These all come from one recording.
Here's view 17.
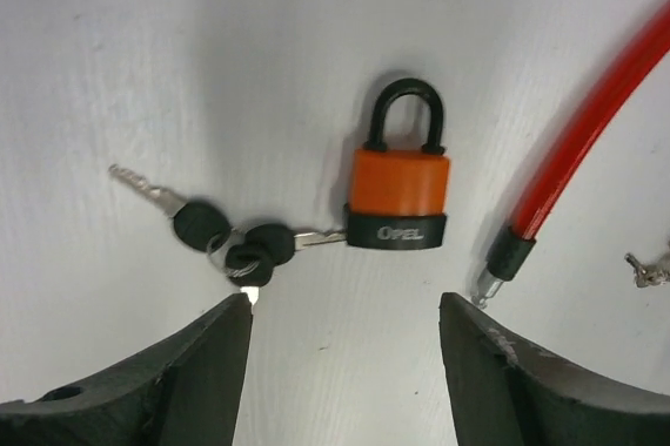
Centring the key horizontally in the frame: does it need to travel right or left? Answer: Right.
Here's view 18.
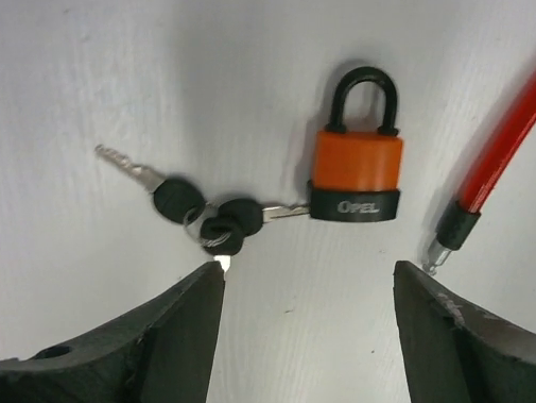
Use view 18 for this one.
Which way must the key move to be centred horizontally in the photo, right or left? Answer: Right.
